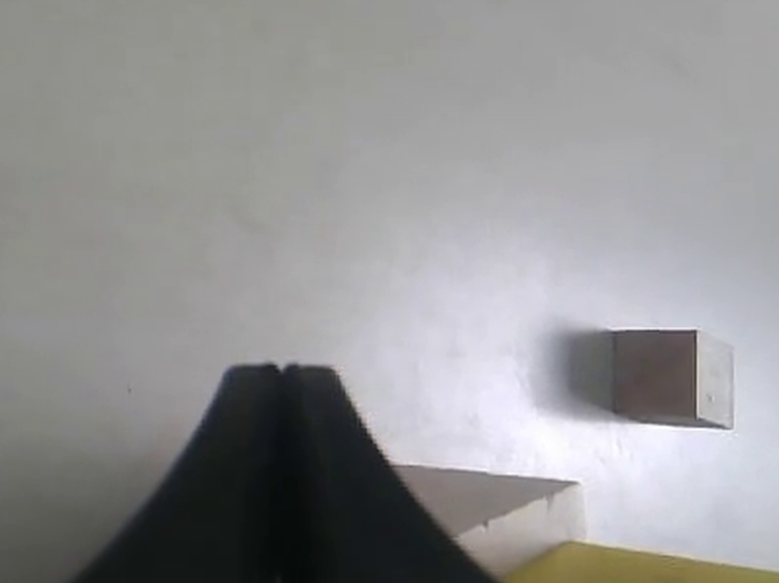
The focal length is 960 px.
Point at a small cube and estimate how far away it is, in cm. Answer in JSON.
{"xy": [672, 375], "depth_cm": 43.9}
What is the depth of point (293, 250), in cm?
31.2
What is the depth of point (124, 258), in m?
0.263
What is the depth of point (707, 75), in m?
0.599
